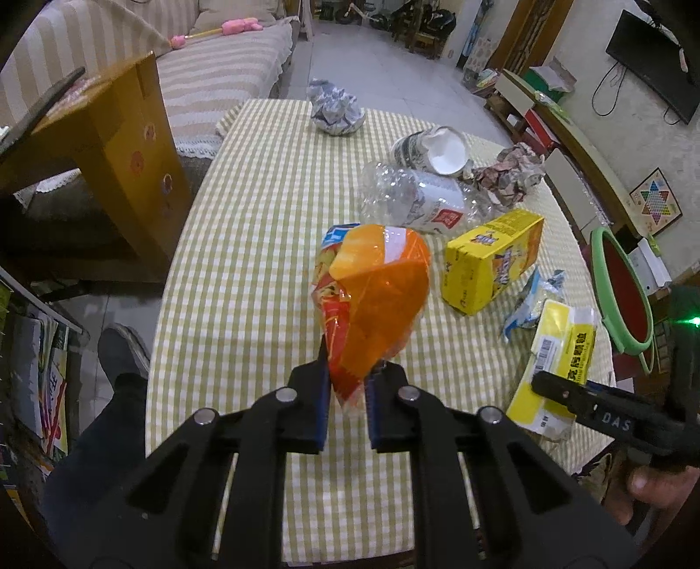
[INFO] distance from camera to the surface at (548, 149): 110.6 cm
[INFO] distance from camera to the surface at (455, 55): 211.4 cm
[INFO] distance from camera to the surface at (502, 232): 19.9 cm
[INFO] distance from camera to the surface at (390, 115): 36.6 cm
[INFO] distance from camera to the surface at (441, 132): 21.7 cm
